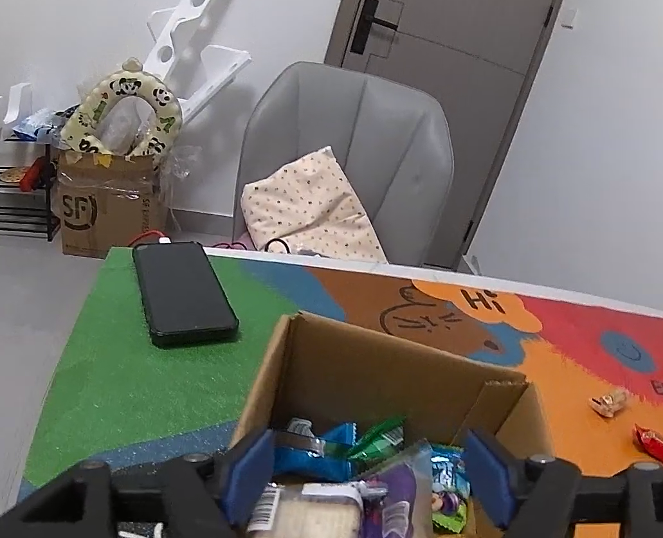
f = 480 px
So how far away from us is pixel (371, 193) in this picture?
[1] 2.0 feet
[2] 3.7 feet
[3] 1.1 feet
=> 2
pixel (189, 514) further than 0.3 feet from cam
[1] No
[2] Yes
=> 1
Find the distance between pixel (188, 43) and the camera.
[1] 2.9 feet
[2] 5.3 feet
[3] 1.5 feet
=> 2
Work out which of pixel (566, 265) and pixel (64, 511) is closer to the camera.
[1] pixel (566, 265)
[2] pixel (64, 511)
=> 2
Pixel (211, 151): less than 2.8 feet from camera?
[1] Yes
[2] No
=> 2
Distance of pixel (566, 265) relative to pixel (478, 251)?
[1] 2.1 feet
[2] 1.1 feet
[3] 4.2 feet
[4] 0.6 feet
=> 1
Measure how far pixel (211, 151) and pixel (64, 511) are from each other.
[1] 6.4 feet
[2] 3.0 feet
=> 1
